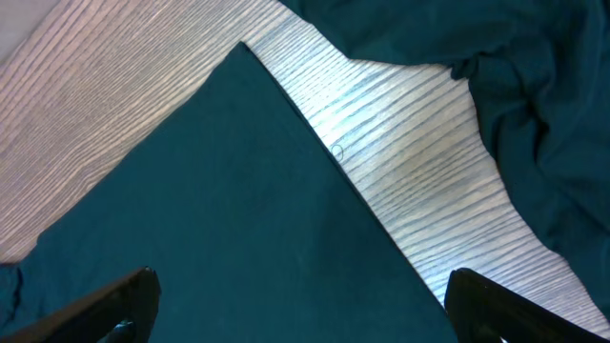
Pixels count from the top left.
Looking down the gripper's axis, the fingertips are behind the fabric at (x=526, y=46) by 16.5 cm.
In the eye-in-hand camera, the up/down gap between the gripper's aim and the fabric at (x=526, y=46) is 6.1 cm up.
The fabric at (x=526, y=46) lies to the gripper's right.
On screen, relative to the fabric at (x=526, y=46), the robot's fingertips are lower.
